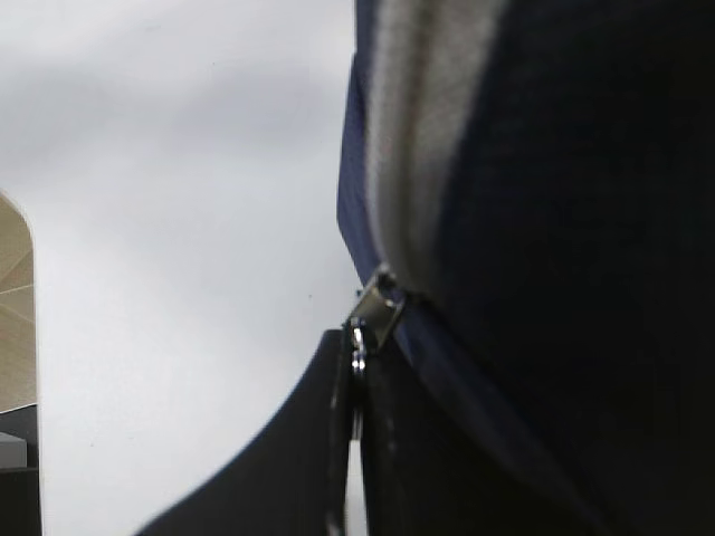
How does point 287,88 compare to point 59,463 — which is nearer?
point 59,463

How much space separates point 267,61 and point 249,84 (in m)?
0.02

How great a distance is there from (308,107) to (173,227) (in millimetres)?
82

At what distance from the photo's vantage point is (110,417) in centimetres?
17.6

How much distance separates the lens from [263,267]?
205mm

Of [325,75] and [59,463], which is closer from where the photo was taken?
[59,463]

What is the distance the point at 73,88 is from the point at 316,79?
0.11m

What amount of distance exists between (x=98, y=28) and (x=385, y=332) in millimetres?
251

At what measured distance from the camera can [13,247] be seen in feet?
3.96

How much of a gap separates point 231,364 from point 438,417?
0.385 ft

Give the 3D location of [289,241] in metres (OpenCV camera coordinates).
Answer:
(-0.027, -0.002, 0.211)

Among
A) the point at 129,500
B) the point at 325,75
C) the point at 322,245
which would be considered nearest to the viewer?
the point at 129,500

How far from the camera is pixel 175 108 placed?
24.8 cm

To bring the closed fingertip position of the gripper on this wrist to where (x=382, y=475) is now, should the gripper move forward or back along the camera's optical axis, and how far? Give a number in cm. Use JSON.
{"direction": "back", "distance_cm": 5.3}

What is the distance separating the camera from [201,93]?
25.4 centimetres

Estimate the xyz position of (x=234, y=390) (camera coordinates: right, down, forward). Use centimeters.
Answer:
(-4.1, 4.7, 18.1)

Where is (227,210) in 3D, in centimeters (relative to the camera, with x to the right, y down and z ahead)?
(-5.3, -1.5, 21.9)

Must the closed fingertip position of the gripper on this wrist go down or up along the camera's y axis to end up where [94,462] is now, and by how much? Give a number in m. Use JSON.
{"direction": "down", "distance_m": 0.040}

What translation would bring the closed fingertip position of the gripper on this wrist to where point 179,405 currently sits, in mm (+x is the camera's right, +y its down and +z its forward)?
(-57, 26, 57)

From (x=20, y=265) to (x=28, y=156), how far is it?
43.95 inches

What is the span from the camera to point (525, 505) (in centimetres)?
6.0

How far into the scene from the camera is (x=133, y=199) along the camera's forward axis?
0.22 m

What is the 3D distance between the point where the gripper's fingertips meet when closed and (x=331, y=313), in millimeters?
74

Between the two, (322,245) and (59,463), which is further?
(322,245)

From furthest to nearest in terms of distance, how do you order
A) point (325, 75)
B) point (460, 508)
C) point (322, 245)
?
point (325, 75), point (322, 245), point (460, 508)

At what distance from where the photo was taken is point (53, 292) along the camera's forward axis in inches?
7.85

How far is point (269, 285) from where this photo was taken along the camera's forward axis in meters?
0.20
